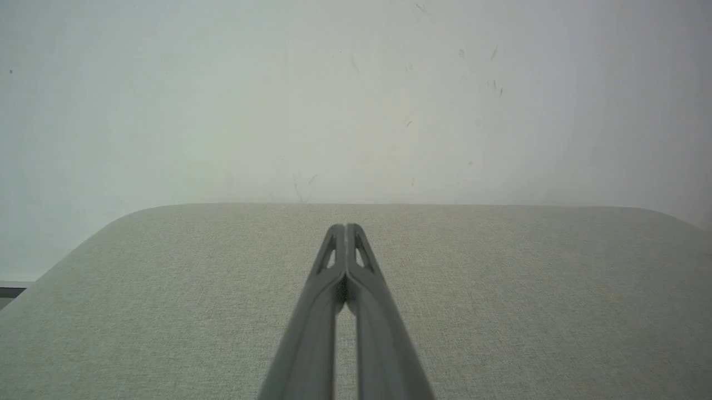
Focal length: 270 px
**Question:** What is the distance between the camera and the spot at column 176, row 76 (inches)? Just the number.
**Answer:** 19.6

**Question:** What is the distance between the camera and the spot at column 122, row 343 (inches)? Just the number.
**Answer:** 8.7

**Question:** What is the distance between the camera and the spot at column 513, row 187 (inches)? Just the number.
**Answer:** 25.8

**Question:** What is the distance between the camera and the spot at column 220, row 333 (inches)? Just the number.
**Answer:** 9.0

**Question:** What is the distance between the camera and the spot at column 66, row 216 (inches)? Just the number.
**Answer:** 24.4

